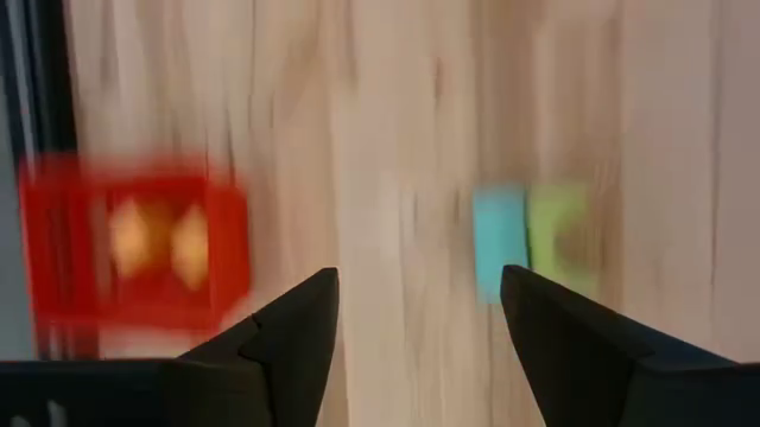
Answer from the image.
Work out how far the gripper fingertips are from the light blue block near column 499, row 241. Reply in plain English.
The gap is 5 in.
